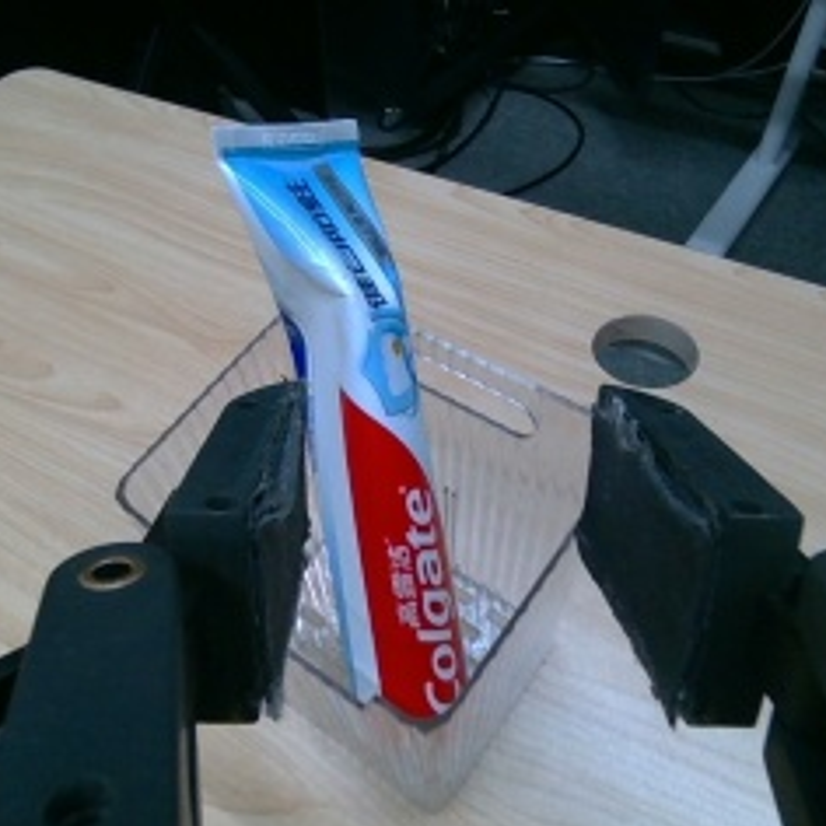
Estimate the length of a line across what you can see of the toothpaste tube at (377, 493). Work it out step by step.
Actual span ≈ 15.5 cm
Endpoints: (284, 122), (434, 716)
Span in pixels = √((434 − 284)² + (716 − 122)²) = 613 px
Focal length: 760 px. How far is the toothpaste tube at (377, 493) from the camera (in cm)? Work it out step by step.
Depth = focal length × actual span ÷ span in pixels = 760 × 15.5 ÷ 613 = 19.2 cm
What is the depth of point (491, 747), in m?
0.256
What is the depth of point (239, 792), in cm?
25.3
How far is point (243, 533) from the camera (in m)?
0.073
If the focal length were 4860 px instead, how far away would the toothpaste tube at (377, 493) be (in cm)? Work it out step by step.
Depth = focal length × actual span ÷ span in pixels = 4860 × 15.5 ÷ 613 = 122.9 cm
